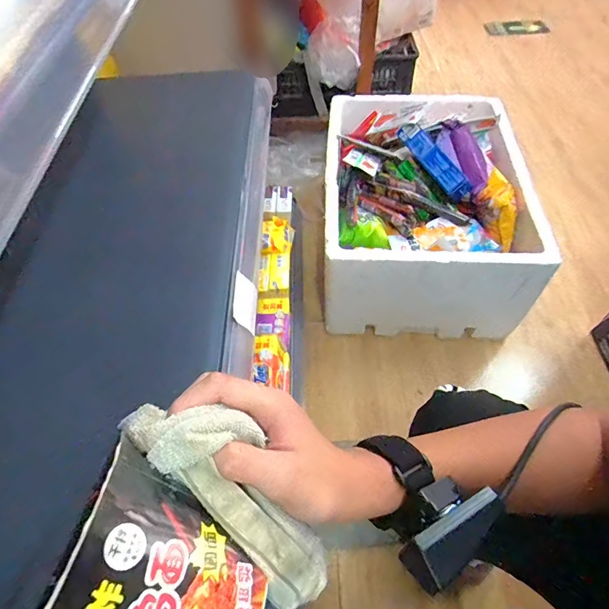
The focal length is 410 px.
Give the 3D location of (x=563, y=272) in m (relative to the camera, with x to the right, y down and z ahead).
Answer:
(0.684, -0.083, 1.093)

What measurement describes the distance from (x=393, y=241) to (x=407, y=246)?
0.035 meters

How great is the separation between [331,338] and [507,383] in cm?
41.6

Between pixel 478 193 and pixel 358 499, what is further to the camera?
pixel 478 193

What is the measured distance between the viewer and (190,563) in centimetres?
20.2

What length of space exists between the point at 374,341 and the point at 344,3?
108.2cm

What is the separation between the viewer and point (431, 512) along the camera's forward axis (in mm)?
254

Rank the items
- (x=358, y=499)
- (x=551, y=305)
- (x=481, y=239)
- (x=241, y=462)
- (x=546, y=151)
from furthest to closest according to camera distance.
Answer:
(x=546, y=151), (x=551, y=305), (x=481, y=239), (x=358, y=499), (x=241, y=462)

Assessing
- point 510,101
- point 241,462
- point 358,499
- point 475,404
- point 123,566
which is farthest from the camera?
point 510,101

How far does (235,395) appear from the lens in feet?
0.833

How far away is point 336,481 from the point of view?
0.840ft

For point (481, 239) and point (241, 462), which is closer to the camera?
point (241, 462)

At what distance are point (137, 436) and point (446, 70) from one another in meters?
2.024

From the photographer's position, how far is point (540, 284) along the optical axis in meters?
0.804

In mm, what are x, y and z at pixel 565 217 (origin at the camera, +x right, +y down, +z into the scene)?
(800, -265, 1269)

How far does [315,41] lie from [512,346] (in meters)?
0.966

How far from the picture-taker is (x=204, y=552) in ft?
0.687

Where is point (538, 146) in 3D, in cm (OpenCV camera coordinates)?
(76.8, -51.8, 136.1)

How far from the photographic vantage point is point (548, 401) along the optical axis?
0.937 meters

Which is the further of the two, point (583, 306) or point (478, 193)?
point (583, 306)

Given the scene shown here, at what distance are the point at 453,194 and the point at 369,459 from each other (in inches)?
30.83

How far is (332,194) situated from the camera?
904 mm

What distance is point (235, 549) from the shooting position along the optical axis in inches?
8.75
